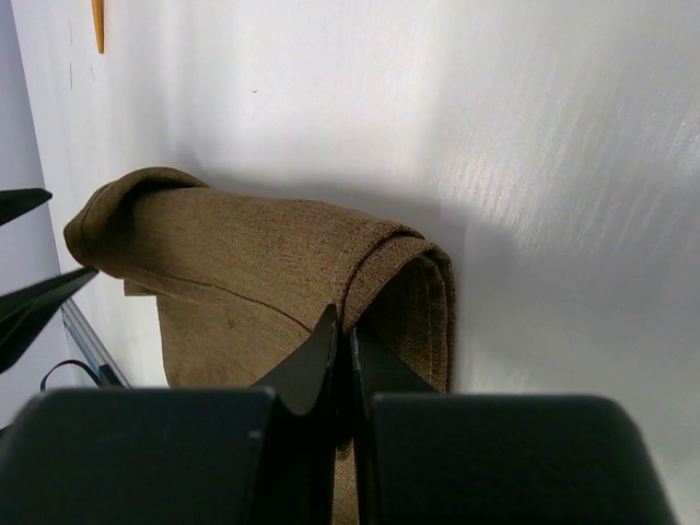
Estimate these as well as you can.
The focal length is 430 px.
Find the depth of the point at [229, 415]. I need it in millimetres. Leave out the unit.
32
What is the distance between the camera and the point at [603, 51] (millimetres)? Leave out the unit.
101
I want to know how far the point at [72, 246] is from the camera. I need it in millimetres. Leave out the unit.
248
Please tell me the depth of the point at [604, 108] as seen from the camera. I need it in millimetres. Leave out the unit.
104
Q: distance between the point at [604, 108] and the point at [524, 113] (millimetres)? Leave out the unit.
20
Depth to the point at [301, 32], please. I need it in millimetres. Leave out the unit.
171
Work out how far the point at [0, 126] is from the camera's viewpoint. I need it in millimetres. Leave out the unit.
553
